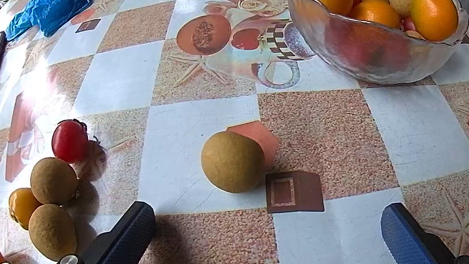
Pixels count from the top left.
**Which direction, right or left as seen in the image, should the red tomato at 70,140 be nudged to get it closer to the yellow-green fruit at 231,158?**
Right

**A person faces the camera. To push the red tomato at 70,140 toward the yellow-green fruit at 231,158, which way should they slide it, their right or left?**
Left

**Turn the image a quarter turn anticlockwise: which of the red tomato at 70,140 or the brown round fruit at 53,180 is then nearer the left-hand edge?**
The red tomato

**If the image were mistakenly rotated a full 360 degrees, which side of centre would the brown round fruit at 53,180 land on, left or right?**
Left

